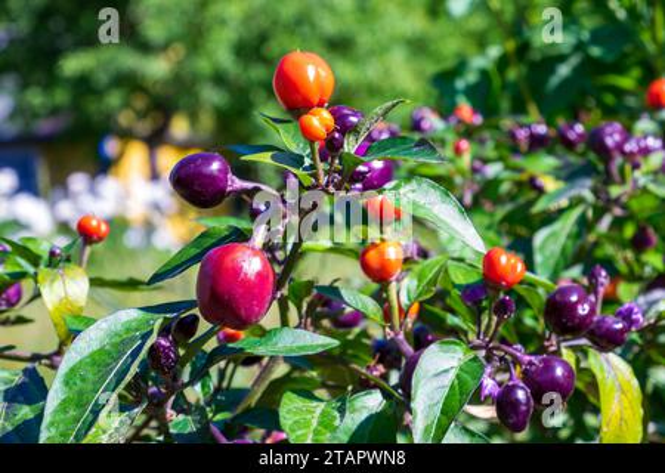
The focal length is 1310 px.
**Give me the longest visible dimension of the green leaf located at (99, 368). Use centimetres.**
5.8cm.

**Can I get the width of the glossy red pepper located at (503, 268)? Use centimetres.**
1.4cm.

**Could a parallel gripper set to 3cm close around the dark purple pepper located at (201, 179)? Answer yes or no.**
Yes.

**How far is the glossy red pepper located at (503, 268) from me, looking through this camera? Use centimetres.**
43.0cm.

